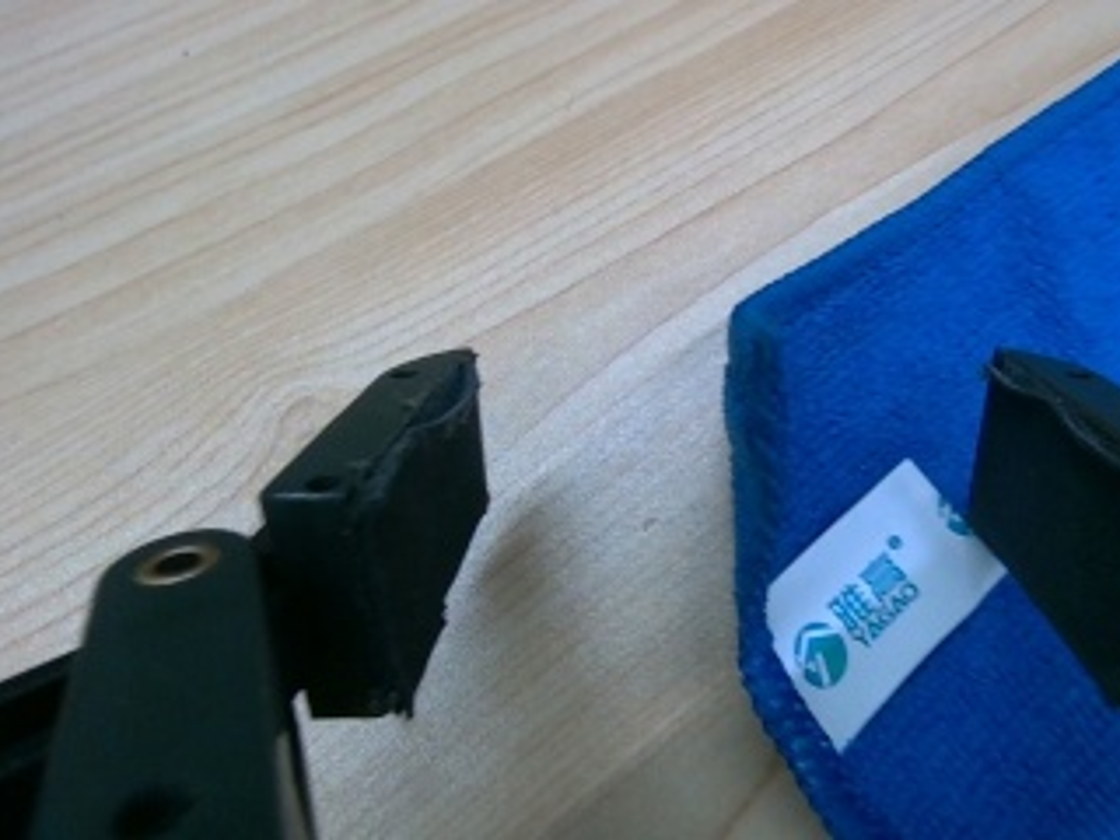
Input: How far is the small white tag from me, looking through this camera in inches?
Output: Looks like 4 inches.
